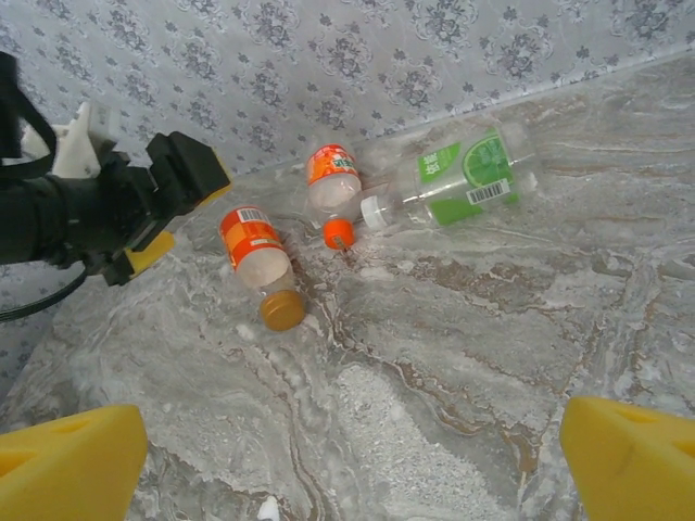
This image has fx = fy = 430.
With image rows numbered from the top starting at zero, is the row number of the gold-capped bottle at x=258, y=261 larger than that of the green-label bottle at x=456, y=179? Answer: yes
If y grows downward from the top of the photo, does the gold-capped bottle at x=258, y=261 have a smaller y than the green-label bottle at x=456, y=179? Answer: no
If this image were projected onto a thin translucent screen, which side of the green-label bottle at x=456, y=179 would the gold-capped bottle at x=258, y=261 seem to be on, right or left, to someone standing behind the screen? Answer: right
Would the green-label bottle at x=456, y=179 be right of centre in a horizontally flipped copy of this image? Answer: no
